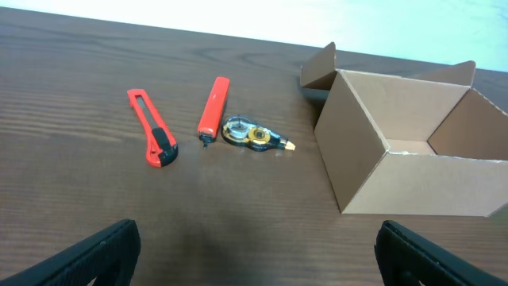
Swinging the camera right or left: which one points it more at the red box cutter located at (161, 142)? Answer: left
If I poke the red box cutter on its right side, will it slide toward the centre of the photo? Answer: no
